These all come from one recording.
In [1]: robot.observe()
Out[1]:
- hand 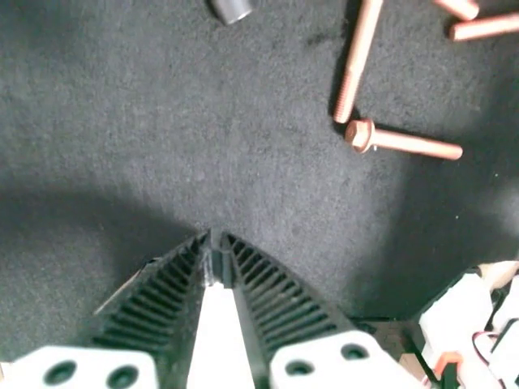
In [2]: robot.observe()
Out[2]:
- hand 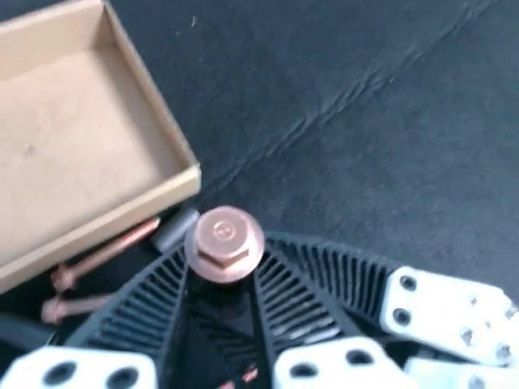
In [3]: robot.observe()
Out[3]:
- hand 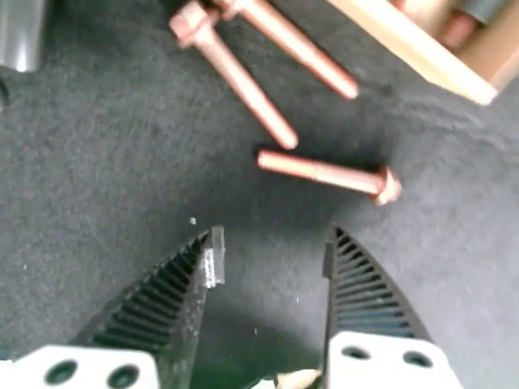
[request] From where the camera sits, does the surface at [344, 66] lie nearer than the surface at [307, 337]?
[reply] Yep.
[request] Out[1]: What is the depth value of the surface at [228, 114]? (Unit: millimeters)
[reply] 209
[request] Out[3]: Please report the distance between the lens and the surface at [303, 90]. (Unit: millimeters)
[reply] 165
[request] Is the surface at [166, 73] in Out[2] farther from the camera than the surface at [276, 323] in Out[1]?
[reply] Yep.
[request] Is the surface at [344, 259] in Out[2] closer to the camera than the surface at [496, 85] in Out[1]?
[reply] Yep.
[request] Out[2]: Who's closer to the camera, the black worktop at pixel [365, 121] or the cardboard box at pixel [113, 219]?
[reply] cardboard box
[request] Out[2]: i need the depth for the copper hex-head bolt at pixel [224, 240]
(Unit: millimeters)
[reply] 101
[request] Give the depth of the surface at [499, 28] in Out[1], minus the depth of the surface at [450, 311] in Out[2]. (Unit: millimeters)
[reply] 84
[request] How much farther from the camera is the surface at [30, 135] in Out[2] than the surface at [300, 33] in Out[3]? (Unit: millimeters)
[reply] 100
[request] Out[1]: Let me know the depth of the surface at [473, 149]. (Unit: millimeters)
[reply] 220
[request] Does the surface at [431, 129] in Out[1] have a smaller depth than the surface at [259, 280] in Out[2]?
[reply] Nope.
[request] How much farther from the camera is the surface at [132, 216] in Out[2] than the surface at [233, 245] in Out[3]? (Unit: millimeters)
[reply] 35
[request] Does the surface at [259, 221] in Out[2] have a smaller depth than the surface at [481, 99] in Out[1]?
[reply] Nope.
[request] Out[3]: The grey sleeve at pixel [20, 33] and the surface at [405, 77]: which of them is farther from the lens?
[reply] surface at [405, 77]
